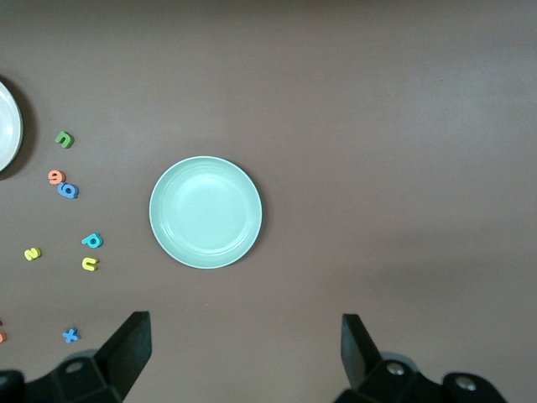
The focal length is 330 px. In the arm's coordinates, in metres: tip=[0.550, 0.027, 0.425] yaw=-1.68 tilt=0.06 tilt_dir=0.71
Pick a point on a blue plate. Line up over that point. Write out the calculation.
Blue plate: at (205, 211)
Where the gripper would land: (272, 217)
Error right in the picture ≈ -0.119 m
Error up in the picture ≈ 0.012 m
Picture right, in the arm's axes = (cos(yaw), sin(yaw)) = (cos(-1.68), sin(-1.68)) = (-0.109, -0.994)
Picture up, in the arm's axes = (-sin(yaw), cos(yaw)) = (0.994, -0.109)
Move = error right × picture right + error up × picture up = -0.119 × (-0.109, -0.994) + 0.012 × (0.994, -0.109) = (0.025, 0.117) m
Goal = tip + move = (0.550, 0.027) + (0.025, 0.117) = (0.575, 0.144) m
Distance to move = √(0.025² + 0.117²) = 0.120 m
Already lined up (within 0.02 m)? 0.120 ≥ 0.02, so no
